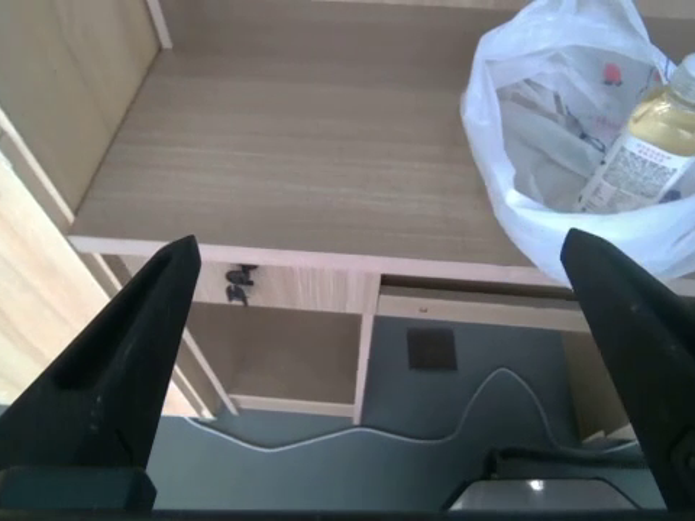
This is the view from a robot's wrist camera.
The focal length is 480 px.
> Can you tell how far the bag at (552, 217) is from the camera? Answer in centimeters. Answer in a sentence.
From the lens, the bag at (552, 217) is about 36 centimeters away.
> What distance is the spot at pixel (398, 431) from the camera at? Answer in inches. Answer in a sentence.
From the viewpoint of this photo, the spot at pixel (398, 431) is 39 inches away.
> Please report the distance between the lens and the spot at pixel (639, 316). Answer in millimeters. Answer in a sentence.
In camera coordinates, the spot at pixel (639, 316) has a depth of 98 millimeters.
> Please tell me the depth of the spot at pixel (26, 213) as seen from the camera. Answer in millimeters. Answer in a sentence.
From the lens, the spot at pixel (26, 213) is about 427 millimeters away.
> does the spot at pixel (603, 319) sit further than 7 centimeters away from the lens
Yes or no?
yes
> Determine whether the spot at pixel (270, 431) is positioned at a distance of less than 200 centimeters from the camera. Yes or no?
yes
